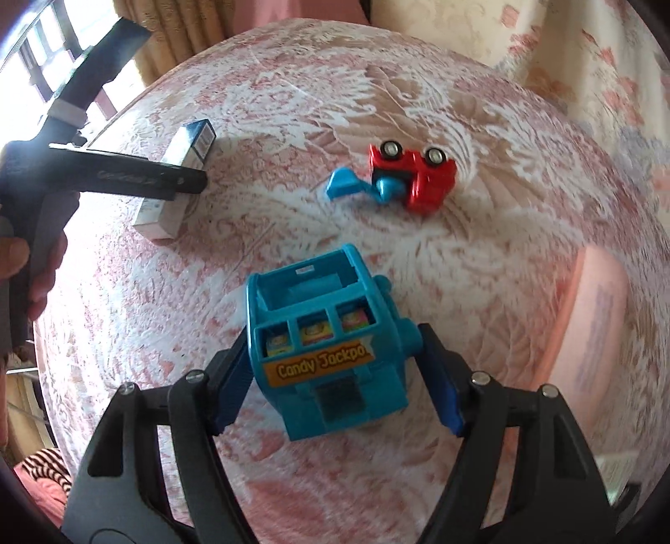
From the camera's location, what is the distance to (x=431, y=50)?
271mm

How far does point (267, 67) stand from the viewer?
26.1 cm

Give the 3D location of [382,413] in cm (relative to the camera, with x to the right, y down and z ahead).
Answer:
(1.4, 5.0, 7.4)

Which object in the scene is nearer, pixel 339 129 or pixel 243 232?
pixel 243 232

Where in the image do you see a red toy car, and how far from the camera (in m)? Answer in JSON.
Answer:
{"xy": [413, 178], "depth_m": 0.138}

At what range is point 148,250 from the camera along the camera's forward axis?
0.524 feet

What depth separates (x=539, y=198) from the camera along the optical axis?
0.509 ft

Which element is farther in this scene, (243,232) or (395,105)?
(395,105)

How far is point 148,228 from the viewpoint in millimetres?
147

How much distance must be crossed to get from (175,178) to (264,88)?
173 millimetres

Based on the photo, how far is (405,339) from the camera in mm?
88

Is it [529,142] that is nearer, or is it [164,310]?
[164,310]

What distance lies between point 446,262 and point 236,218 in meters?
0.138

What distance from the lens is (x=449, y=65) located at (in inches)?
9.78

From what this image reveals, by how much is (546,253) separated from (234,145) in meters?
0.261

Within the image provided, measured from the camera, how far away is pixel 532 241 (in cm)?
14.1

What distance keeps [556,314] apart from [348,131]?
20.5 centimetres

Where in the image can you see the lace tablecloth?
[292, 138]

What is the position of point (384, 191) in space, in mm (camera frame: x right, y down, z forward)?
(26, -40, 143)

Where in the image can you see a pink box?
(594,317)

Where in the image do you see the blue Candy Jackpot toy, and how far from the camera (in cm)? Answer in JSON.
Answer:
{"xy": [324, 347], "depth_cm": 7.6}
